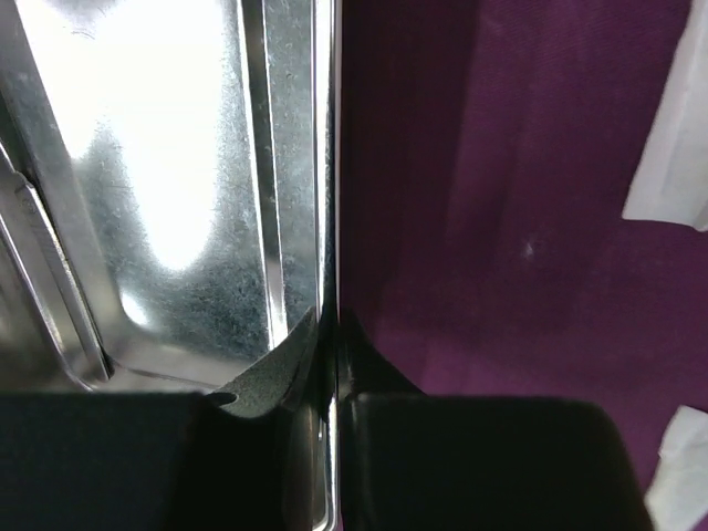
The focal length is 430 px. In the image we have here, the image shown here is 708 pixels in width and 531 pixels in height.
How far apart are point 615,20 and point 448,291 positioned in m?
0.078

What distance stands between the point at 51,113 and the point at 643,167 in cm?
18.4

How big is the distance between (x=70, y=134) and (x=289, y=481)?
0.505ft

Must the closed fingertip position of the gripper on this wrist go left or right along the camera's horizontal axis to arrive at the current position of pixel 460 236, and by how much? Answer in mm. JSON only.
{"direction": "right", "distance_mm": 37}

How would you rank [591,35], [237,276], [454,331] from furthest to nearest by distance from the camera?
[237,276] > [454,331] > [591,35]

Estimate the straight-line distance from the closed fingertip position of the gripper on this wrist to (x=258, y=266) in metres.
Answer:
0.036

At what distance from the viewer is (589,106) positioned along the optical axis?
93mm

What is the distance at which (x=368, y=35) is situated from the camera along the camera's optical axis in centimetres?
10.7

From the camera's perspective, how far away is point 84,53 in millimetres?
137

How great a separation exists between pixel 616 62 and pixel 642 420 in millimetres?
98

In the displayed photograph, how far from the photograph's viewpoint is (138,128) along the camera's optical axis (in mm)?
146

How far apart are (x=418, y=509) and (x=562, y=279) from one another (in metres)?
0.100

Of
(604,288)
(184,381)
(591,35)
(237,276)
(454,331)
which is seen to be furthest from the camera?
(184,381)

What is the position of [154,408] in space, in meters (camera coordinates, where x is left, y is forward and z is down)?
(0.015, 0.032, 0.011)

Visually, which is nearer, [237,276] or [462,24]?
[462,24]

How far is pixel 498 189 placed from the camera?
0.110m

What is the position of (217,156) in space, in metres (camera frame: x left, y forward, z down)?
(0.044, 0.143, -0.035)

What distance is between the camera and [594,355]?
0.120 meters

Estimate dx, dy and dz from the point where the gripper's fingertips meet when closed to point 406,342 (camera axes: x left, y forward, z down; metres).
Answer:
(-0.026, 0.001, 0.008)

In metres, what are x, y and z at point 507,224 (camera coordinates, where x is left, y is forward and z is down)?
(-0.041, 0.113, -0.010)

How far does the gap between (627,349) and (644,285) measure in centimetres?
2.0

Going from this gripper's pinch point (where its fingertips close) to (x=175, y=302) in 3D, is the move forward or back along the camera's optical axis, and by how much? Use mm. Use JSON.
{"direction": "forward", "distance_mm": 36}

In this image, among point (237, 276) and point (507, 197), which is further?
point (237, 276)

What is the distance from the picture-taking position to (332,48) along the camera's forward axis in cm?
11.5

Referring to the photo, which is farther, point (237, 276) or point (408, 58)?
point (237, 276)

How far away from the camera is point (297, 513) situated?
73 mm

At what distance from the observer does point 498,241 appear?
11.7cm
